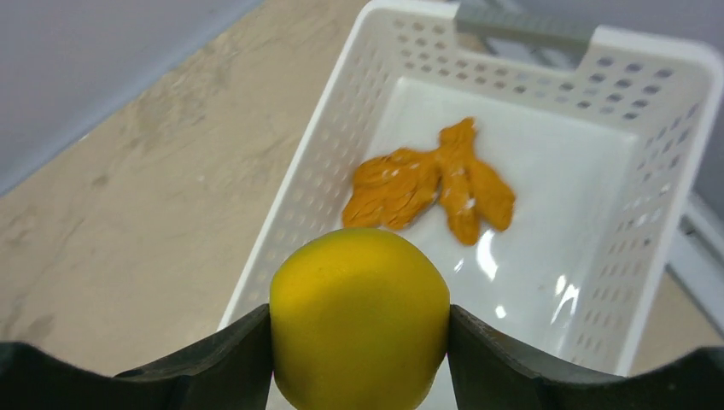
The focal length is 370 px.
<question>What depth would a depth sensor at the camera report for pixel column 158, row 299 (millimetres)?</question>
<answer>about 350 millimetres</answer>
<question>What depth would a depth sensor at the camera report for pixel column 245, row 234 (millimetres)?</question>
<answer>about 337 millimetres</answer>
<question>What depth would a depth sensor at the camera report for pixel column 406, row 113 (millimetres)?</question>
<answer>about 310 millimetres</answer>
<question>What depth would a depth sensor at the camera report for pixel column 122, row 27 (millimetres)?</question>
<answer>about 367 millimetres</answer>
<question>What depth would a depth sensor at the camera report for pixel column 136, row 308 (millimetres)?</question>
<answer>about 356 millimetres</answer>
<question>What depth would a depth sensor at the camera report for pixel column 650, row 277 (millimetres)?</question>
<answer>about 177 millimetres</answer>
